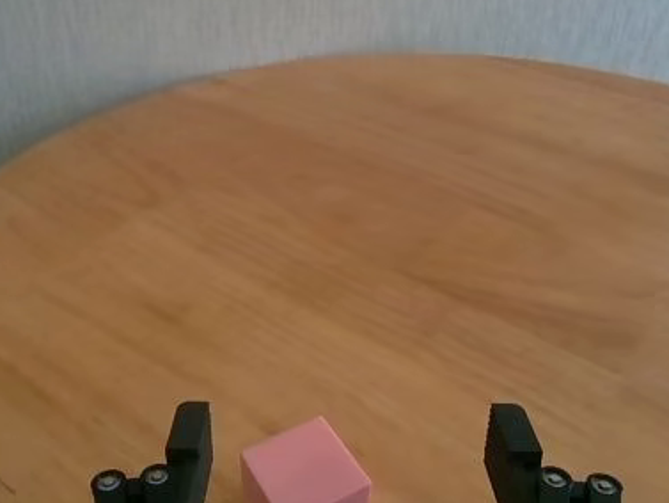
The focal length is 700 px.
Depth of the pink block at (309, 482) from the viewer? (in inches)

around 8.1in

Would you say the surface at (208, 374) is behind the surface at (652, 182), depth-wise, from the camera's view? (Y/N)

N

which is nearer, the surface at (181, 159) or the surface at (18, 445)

the surface at (18, 445)

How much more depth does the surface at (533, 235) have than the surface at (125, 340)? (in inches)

around 2.7in

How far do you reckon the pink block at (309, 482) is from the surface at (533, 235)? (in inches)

around 8.1in

